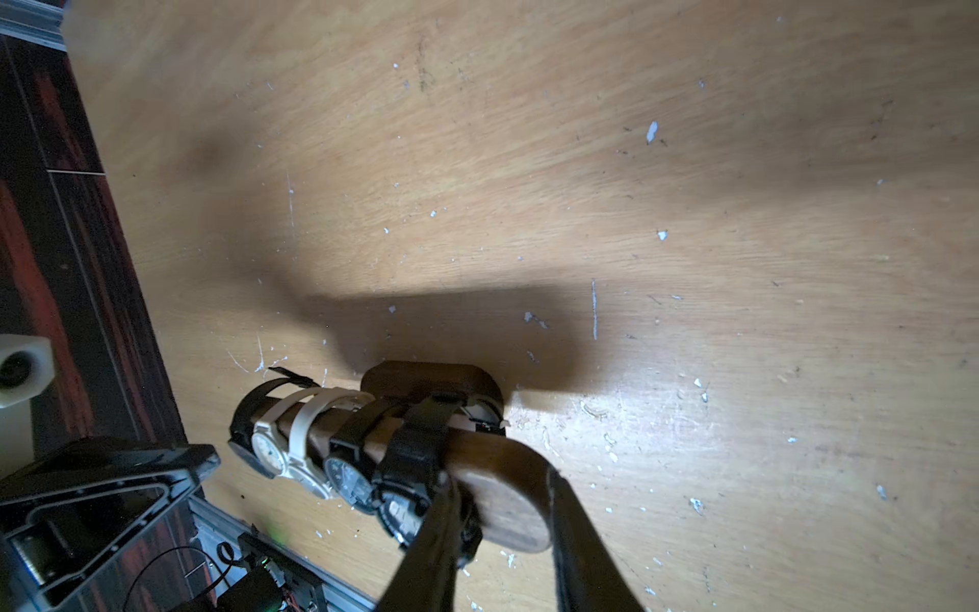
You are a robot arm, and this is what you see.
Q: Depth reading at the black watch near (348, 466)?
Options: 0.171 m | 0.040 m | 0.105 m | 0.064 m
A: 0.171 m
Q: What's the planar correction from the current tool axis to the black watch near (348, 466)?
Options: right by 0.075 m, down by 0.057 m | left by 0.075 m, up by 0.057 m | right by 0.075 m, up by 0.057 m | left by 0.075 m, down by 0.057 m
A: left by 0.075 m, down by 0.057 m
